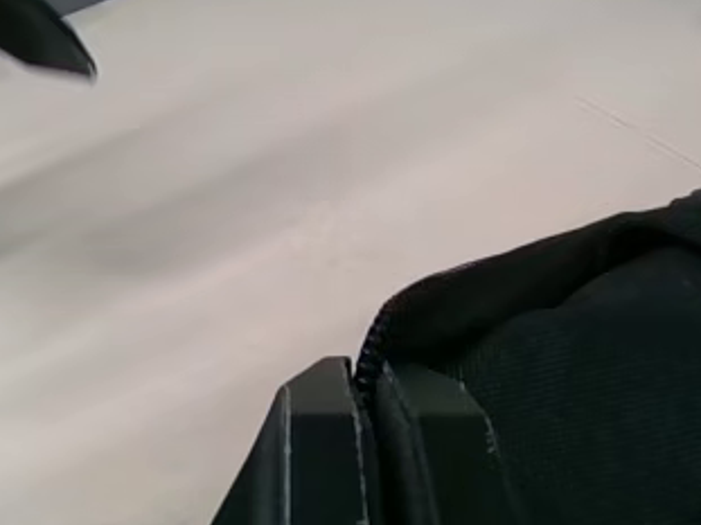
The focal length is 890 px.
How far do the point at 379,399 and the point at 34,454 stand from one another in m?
0.26

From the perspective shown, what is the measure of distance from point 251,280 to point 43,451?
0.356 ft

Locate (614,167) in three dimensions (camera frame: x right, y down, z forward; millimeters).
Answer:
(112, -40, 386)

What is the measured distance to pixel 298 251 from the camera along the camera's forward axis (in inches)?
14.75

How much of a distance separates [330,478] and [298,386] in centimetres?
1.6

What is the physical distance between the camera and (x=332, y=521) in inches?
2.54

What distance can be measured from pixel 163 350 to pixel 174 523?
0.269ft

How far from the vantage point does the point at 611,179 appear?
379 mm

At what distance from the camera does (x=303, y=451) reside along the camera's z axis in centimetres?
7.2

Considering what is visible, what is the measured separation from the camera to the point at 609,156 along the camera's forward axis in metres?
0.39

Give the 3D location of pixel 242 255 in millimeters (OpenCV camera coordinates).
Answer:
(-47, -3, 379)

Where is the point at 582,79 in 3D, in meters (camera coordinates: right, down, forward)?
(0.114, -0.090, 0.447)

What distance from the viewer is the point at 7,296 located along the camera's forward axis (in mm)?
380

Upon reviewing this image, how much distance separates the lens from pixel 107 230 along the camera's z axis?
0.41 meters

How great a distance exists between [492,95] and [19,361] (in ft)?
0.85

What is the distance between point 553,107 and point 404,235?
0.372ft

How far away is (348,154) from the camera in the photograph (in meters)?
0.43

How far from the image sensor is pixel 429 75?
18.68 inches
